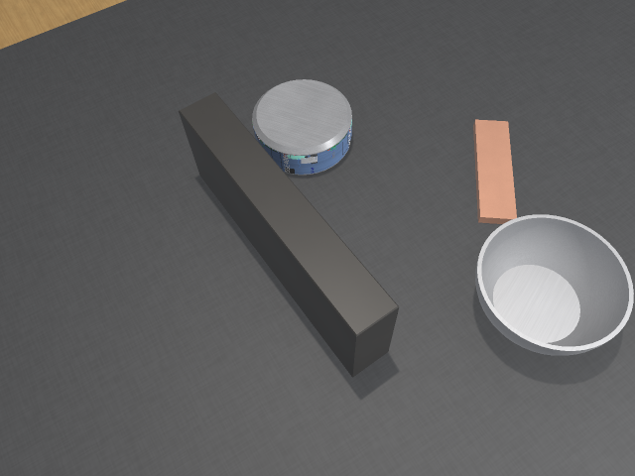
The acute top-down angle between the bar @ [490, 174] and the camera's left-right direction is 84 degrees.
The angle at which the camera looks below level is 60 degrees.
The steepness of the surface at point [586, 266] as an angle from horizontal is 62 degrees.
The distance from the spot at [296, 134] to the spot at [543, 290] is 0.228m.
